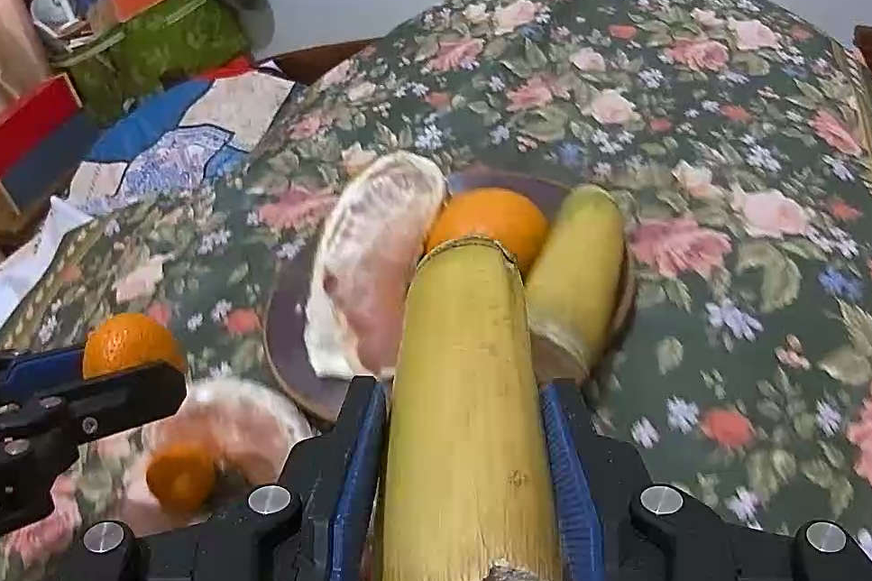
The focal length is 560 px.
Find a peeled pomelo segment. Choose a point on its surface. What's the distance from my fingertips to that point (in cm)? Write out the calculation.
Where the fingertips would meet: pixel (461, 414), depth ≈ 12.9 cm
Peeled pomelo segment: pixel (371, 242), depth ≈ 26.5 cm
Ahead = object depth - fingertip depth = 26.5 - 12.9 = 13.6 cm
Right of the fingertips ≈ -4.2 cm
Down from the fingertips ≈ -4.5 cm
Total distance = sqrt(ahead^2 + right^2 + down^2) = sqrt(13.6^2 + (-4.2)^2 + (-4.5)^2) = 14.9 cm
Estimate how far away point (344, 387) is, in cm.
25.3
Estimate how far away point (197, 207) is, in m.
0.39
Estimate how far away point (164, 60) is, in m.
1.37
